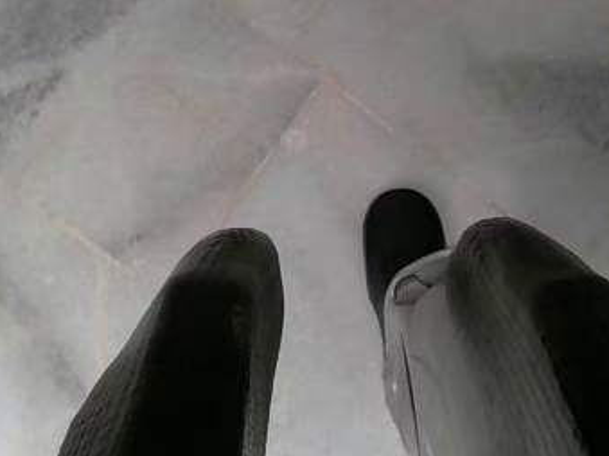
Q: please estimate depth for point x=349, y=17
Report lengths in cm. No need to be exact.
A: 65 cm
Q: Estimate the distance that separates point x=288, y=74 and point x=245, y=78. Report lengths in cm. No need to be exact.
A: 4 cm
Q: What's the depth to point x=608, y=216 (cm)? No need to be exact.
A: 63 cm
Q: Is point x=518, y=327 or point x=135, y=42 the nearer one?
A: Point x=518, y=327
Q: What's the camera depth reading for point x=45, y=70 (cm)? No need to be exact.
A: 68 cm
Q: What's the depth of point x=245, y=78 in this frame (cm)? No need to be exact.
A: 66 cm
Q: What's the camera depth reading for point x=288, y=74 (cm)? No need to be exact.
A: 66 cm
